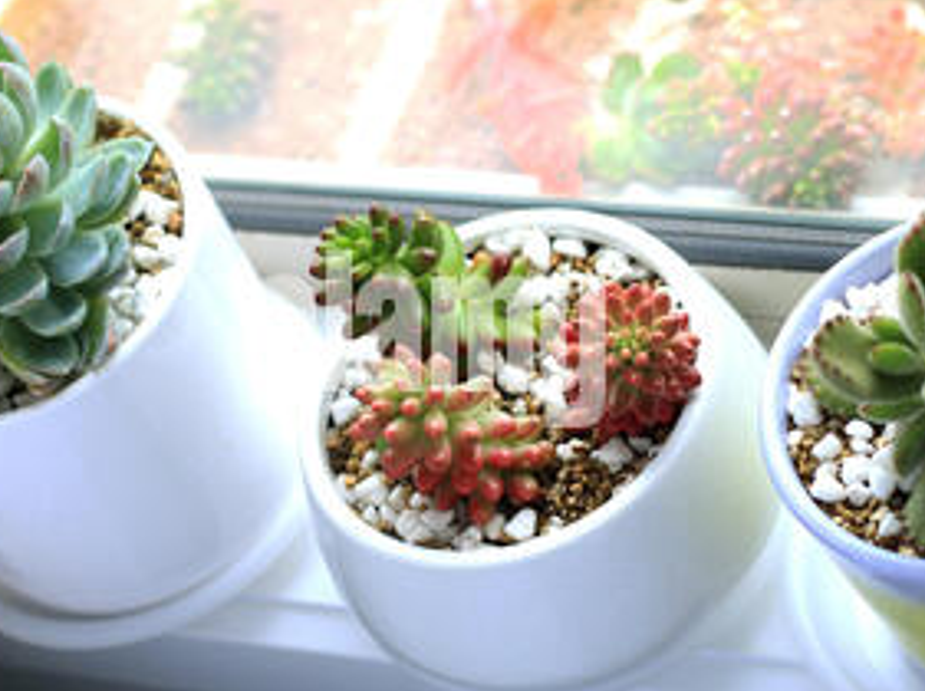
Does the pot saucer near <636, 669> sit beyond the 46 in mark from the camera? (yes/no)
No
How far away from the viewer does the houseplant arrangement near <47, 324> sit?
19.7 in
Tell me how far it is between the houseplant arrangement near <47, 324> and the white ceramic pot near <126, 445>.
1.3 in
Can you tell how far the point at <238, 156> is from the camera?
23.6 in
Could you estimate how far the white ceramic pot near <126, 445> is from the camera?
20.4 in
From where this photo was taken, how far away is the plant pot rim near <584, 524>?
19.1 in
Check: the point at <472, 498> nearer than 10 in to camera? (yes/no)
No
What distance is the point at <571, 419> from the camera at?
19.7 in
